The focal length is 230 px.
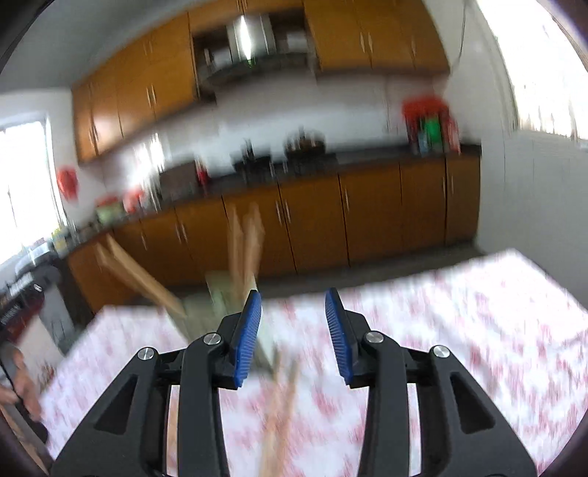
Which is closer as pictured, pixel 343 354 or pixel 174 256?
pixel 343 354

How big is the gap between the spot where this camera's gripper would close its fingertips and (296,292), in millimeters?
1428

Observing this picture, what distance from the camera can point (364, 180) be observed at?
135.3 centimetres

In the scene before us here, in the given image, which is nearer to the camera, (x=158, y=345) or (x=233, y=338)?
(x=233, y=338)

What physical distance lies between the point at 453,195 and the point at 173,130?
245.4cm

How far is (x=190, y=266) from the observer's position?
1.625m

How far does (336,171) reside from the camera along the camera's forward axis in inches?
52.79

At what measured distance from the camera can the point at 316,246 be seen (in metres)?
1.533

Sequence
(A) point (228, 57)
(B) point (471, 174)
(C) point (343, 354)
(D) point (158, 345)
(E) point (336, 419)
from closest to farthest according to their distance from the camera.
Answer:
(C) point (343, 354) → (E) point (336, 419) → (D) point (158, 345) → (B) point (471, 174) → (A) point (228, 57)

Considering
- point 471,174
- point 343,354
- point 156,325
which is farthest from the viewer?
point 471,174

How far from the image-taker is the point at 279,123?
5.713 feet

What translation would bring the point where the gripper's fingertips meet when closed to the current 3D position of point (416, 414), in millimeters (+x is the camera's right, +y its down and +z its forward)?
(152, 184, 57)

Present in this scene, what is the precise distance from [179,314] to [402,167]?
1460 mm

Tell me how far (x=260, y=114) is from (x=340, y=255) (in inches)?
52.27

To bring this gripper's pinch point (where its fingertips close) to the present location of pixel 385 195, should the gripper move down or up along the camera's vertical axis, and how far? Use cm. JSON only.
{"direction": "up", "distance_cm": 31.4}

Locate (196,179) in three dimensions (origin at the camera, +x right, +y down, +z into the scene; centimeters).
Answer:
(-88.2, -53.4, 187.3)

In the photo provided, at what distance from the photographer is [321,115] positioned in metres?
1.706

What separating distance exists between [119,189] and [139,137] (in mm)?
699

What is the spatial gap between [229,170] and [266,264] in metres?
0.926

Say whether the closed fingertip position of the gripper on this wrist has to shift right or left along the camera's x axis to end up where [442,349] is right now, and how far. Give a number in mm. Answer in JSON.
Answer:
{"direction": "right", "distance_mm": 53}

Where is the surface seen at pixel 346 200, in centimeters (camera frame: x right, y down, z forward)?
(33.1, -24.0, 140.5)

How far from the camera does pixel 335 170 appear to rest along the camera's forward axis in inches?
52.61

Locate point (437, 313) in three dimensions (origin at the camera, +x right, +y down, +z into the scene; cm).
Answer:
(26.3, 13.8, 34.1)

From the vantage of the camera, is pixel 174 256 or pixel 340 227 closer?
pixel 340 227

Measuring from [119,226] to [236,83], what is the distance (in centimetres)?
156.2

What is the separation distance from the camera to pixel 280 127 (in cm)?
175.5

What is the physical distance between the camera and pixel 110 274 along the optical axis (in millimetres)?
1441
